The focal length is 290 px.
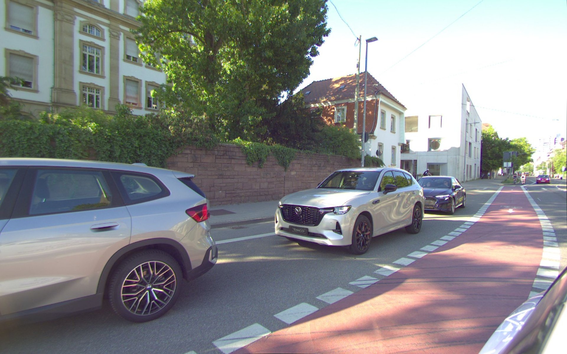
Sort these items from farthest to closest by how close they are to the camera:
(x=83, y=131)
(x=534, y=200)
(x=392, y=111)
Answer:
(x=392, y=111), (x=534, y=200), (x=83, y=131)

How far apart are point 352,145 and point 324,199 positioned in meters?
15.2

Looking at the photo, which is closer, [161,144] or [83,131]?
[83,131]

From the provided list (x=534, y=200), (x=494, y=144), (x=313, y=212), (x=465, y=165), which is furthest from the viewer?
(x=494, y=144)

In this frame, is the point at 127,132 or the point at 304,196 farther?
the point at 127,132

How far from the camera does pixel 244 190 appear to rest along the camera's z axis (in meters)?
12.5

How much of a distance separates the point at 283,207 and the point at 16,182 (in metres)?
4.21

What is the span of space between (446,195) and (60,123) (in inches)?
514

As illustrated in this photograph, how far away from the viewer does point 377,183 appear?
6.28 meters

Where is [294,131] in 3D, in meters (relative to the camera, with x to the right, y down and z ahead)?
(0.91, -2.50, 17.83)

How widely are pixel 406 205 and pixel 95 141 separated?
884 centimetres

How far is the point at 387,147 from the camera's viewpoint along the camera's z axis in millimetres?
28695

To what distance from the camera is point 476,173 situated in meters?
55.0

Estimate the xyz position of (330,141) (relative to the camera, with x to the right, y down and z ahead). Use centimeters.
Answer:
(352, -213, 2026)

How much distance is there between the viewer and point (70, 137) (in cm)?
828

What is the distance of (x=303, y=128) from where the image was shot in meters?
18.0

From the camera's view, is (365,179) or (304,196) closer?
(304,196)

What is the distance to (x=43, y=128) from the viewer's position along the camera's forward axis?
800cm

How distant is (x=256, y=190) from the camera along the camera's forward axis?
1309 cm

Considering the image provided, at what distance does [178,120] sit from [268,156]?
13.9 feet

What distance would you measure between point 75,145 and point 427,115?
45699 millimetres

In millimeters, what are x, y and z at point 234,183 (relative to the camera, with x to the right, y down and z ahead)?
(-1868, 395, 12165)

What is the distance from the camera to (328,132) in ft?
66.4
